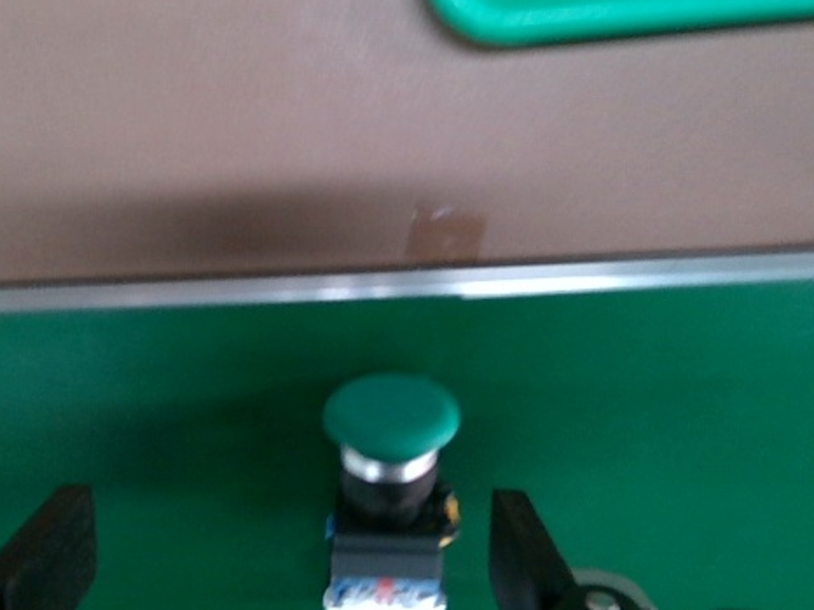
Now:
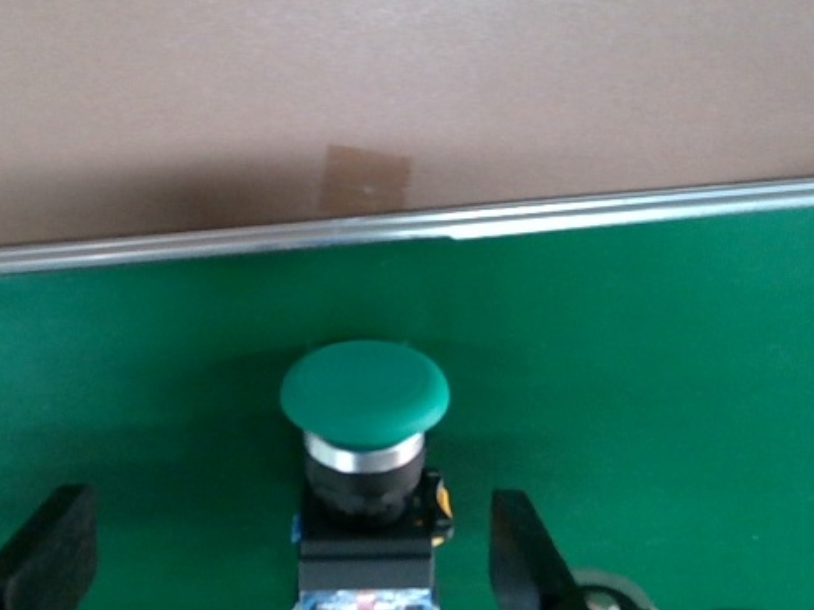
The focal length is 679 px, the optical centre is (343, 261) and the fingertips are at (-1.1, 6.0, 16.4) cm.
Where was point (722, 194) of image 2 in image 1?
[751, 257]
